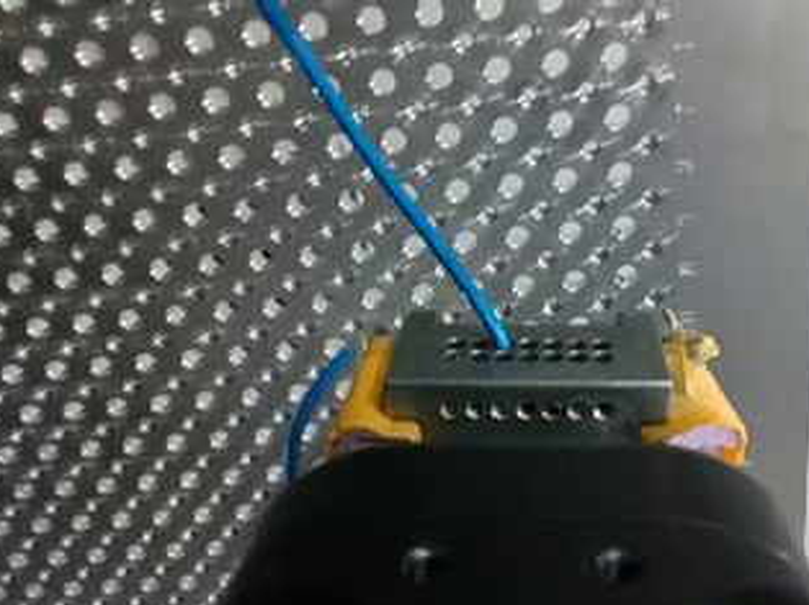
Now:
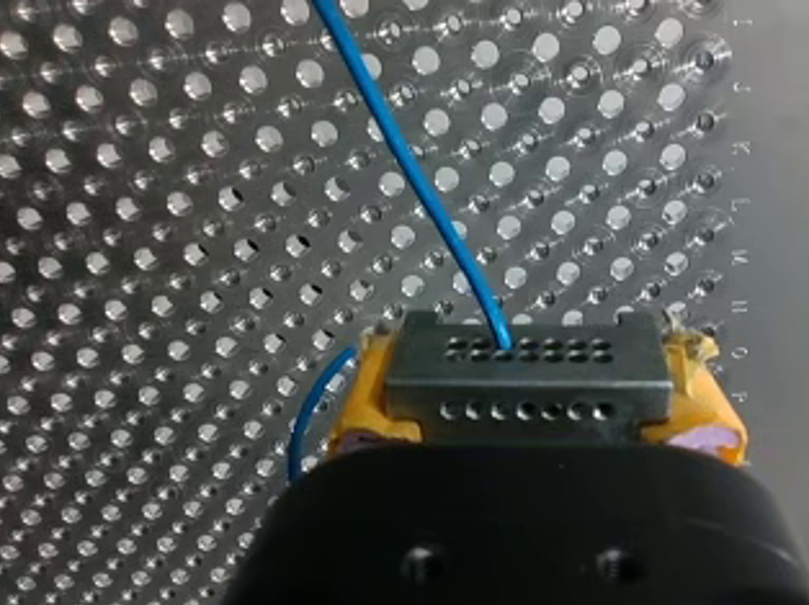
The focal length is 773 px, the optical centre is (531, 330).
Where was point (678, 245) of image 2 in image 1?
[628, 258]
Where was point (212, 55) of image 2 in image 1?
[177, 77]
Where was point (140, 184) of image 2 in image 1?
[107, 201]
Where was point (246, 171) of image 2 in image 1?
[209, 188]
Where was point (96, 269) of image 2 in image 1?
[64, 283]
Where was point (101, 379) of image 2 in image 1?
[70, 391]
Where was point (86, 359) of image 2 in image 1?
[55, 371]
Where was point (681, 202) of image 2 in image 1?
[629, 217]
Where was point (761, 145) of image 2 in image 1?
[704, 162]
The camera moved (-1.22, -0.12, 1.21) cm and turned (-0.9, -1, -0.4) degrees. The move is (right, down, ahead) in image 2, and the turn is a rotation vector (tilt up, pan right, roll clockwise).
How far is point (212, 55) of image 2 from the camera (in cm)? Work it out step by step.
Same point in image 1: (177, 77)
Lens distortion: small
With the camera's turn undone = (177, 77) rotated by (0.9, 1, 0.4) degrees = (193, 63)
Shift in x = 193 − 212 = -19 px
Pixels from centre = 193 − 531 = -338 px
Depth = (focal length × move right − pixels from centre × move ahead) / shift = (773 × (-1.22) − (-338) × 1.21) / (-19) = (-943.06 − (-408.98)) / (-19) = -534.08 / (-19) = 28.1 cm
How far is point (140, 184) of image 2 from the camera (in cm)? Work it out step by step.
Same point in image 1: (107, 201)
Lens distortion: small
With the camera's turn undone = (107, 201) rotated by (0.9, 1, 0.4) degrees = (124, 187)
Shift in x = 124 − 140 = -16 px
Pixels from centre = 124 − 531 = -407 px
Depth = (focal length × move right − pixels from centre × move ahead) / shift = (773 × (-1.22) − (-407) × 1.21) / (-16) = (-943.06 − (-492.47)) / (-16) = -450.59 / (-16) = 28.2 cm
